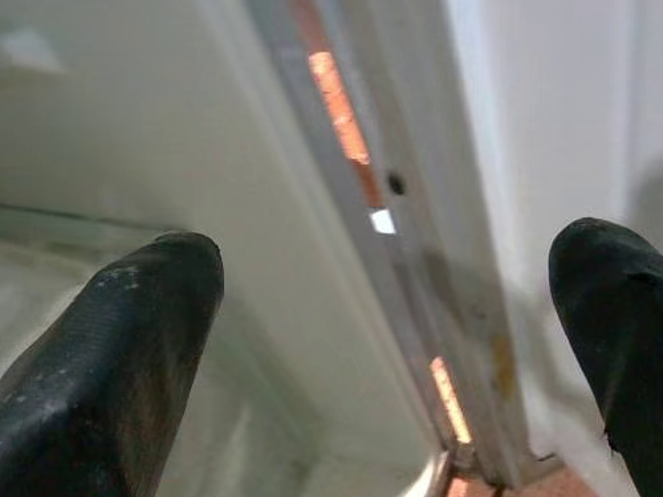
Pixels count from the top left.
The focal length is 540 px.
Not the pixel distance, the real one: how far is the surface at [130, 453] from the surface at [596, 321]?
A: 1.5 in
B: 5.0 in
C: 2.7 in
=> C
What is the distance between the camera and the surface at [268, 324]?
A: 11.4 in
B: 3.6 in
C: 6.4 in
=> A
the surface at [317, 241] or the surface at [596, 321] nearer to camera
A: the surface at [317, 241]
B: the surface at [596, 321]
=> B
How far into the scene is the surface at [619, 424], counting from the camera?
A: 1.8 in
B: 1.1 in
C: 0.7 in
D: 3.0 in
=> D
